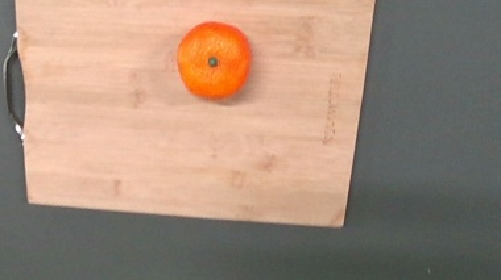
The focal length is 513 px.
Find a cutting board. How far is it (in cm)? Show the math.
Location: (152, 144)
Edge pixels: (26, 85), (360, 102)
Size in the image = sqrt((360 - 26)^2 + (102 - 85)^2) = 334 px
Physical size ≈ 32.2 cm
Depth = focal length * physical size / size in the image = 513 * 32.2 / 334 = 49.5 cm
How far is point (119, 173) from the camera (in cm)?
52.0
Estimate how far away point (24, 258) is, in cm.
57.1
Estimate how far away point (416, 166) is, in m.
0.501
